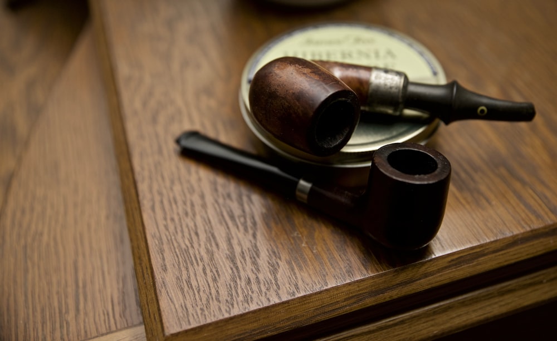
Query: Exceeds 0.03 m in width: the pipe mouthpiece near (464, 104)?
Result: no
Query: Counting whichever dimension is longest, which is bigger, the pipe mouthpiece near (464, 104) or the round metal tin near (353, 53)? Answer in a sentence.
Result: It's the round metal tin.
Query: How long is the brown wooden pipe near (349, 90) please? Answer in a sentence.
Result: It comes to about 0.13 m.
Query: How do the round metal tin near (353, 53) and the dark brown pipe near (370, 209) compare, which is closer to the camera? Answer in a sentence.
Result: That would be the dark brown pipe.
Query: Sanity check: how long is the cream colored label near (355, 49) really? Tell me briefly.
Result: Around 0.10 m, longest side.
